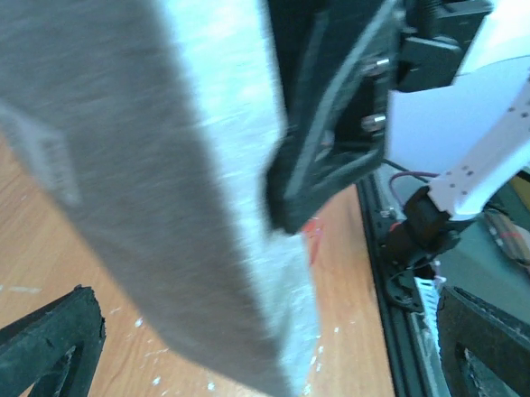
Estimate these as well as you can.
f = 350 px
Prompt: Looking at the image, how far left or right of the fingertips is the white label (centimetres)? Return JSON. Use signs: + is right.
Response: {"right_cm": -5.2}

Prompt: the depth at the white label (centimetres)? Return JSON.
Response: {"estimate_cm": 7.9}

